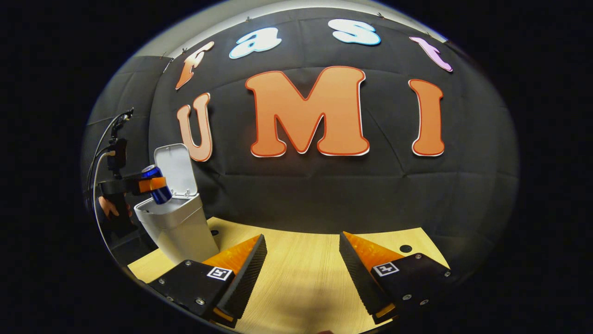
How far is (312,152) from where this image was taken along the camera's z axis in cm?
42.5

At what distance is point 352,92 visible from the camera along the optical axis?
1.112 ft

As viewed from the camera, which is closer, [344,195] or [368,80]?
[368,80]

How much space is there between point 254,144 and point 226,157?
0.443ft

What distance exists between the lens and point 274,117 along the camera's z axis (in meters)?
0.405

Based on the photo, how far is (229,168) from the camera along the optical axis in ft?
1.668

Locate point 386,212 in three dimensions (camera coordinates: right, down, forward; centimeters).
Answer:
(33.7, 17.5, 46.5)

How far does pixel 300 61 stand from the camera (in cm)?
34.0

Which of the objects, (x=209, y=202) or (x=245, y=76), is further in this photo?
(x=209, y=202)

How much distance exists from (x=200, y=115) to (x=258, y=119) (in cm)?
26.9

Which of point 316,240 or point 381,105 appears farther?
point 316,240

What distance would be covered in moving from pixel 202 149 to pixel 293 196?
42.3 centimetres

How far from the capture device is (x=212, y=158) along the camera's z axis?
508 mm

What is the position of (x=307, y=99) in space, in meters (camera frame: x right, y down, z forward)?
(0.028, -0.233, 0.371)

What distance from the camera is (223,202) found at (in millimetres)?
599

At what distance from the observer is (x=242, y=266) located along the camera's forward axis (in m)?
0.081

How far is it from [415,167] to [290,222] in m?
0.526

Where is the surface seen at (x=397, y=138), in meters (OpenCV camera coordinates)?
(0.299, -0.112, 0.359)

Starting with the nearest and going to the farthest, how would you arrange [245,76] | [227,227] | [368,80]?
[368,80], [245,76], [227,227]

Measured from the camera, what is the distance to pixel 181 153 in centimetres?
36.7

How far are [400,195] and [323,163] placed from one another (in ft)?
1.024

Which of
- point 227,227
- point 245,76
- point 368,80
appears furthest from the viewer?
point 227,227

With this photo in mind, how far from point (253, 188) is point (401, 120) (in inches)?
22.18
